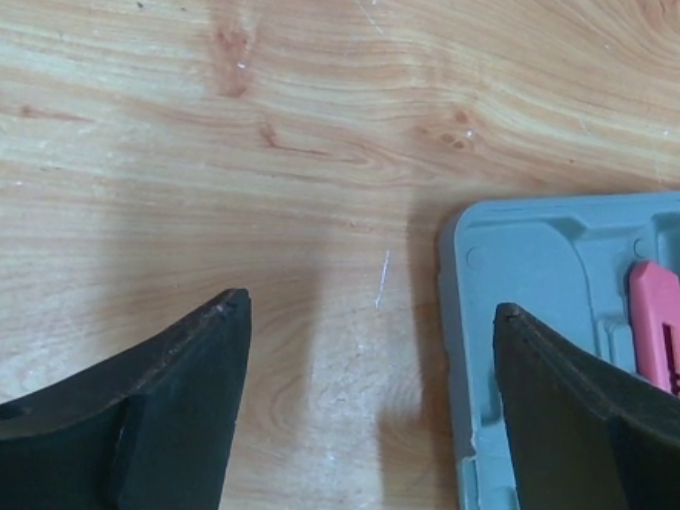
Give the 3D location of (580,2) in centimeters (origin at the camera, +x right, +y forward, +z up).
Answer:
(10.8, 25.8, 11.3)

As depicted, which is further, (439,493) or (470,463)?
(439,493)

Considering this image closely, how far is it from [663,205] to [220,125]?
0.588 feet

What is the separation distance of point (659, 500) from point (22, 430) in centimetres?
6.8

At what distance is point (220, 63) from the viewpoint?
8.27 inches

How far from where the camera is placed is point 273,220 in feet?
0.697

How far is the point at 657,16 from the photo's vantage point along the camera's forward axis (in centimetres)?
27.1

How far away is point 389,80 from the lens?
228 mm

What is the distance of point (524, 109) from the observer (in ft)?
0.807

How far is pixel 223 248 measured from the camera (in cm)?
20.7

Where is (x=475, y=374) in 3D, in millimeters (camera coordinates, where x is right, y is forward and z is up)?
(51, 224, -45)

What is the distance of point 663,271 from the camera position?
9.58 inches

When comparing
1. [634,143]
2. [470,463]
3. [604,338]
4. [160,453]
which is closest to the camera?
[160,453]

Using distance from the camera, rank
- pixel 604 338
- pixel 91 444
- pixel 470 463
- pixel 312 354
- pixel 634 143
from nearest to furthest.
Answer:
pixel 91 444 → pixel 470 463 → pixel 312 354 → pixel 604 338 → pixel 634 143

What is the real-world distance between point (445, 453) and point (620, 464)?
16.3cm

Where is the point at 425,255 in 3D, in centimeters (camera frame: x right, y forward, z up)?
(3.3, 22.9, 0.0)

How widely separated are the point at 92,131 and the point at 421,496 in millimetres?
172

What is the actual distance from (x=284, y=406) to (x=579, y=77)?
18.6 centimetres

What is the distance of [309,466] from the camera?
21.1 cm

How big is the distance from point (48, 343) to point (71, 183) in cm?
5.0

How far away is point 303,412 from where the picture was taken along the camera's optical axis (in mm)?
212

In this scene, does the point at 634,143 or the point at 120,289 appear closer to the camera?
the point at 120,289

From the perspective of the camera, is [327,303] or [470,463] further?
[327,303]
